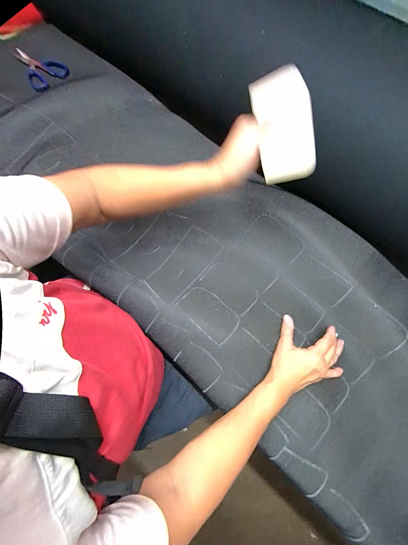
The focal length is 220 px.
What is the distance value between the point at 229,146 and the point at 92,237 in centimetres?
32.1

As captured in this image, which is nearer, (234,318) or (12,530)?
(12,530)

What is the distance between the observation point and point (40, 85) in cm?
59.7

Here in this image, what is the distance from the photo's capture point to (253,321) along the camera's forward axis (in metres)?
0.405

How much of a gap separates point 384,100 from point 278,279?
316 millimetres

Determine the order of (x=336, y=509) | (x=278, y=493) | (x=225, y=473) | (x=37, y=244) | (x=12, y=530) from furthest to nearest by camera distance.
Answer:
(x=278, y=493)
(x=336, y=509)
(x=225, y=473)
(x=37, y=244)
(x=12, y=530)

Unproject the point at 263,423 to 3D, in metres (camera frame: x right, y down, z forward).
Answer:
(0.087, 0.219, 0.325)

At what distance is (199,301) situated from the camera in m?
0.414

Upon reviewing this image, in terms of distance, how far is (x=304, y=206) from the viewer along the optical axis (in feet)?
1.423

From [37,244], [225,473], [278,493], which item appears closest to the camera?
[37,244]

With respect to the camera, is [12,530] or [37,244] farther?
[37,244]

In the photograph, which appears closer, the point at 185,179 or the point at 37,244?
the point at 37,244

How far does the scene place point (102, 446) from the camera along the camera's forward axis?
0.772 feet

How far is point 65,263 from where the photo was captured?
17.43 inches

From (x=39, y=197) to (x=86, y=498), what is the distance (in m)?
0.296

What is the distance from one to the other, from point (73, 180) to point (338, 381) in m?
0.534

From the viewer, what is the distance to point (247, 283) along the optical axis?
1.431 ft

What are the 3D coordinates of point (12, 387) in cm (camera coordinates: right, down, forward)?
(-14.9, 8.9, 17.4)

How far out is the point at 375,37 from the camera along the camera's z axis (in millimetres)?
303

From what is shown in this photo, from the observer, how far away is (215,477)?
0.283 m

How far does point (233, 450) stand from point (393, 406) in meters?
0.278

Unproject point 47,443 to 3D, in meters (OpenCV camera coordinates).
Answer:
(-0.125, 0.136, 0.179)

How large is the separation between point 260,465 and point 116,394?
1017mm
